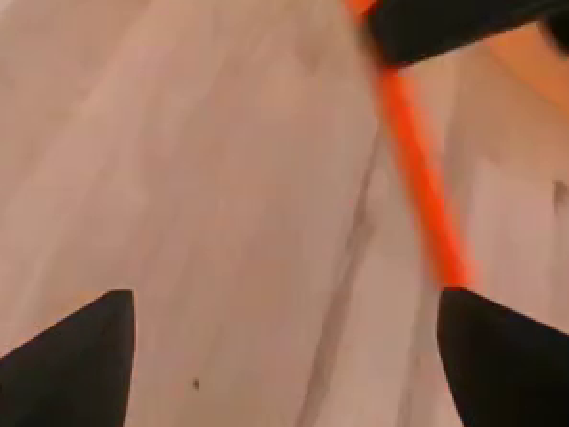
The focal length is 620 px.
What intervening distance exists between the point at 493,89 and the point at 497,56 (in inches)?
1.32

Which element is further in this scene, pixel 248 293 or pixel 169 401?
pixel 248 293

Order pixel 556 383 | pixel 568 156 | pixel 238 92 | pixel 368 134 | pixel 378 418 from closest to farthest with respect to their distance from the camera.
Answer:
pixel 556 383 → pixel 378 418 → pixel 238 92 → pixel 368 134 → pixel 568 156

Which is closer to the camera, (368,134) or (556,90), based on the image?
(368,134)

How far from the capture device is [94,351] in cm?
8.1

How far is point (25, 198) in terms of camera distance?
0.226 m

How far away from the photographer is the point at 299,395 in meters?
0.258

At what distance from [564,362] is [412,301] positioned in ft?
0.786

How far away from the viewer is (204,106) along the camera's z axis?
11.47 inches

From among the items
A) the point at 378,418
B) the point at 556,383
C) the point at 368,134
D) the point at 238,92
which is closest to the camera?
the point at 556,383

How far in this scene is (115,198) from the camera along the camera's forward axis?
0.247 metres

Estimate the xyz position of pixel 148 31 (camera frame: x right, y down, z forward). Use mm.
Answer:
(-65, -87, 291)

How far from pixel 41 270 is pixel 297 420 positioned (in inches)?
4.64

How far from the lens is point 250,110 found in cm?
30.6

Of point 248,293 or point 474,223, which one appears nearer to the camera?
point 248,293

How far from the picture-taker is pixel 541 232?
0.400 meters

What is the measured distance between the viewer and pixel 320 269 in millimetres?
291

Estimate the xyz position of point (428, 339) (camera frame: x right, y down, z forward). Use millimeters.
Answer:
(70, 62, 310)

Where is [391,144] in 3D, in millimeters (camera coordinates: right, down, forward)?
(59, -39, 355)

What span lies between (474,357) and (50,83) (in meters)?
0.214

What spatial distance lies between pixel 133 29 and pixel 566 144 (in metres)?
0.326

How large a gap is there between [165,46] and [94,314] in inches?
8.89

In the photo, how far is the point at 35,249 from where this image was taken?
8.68 inches
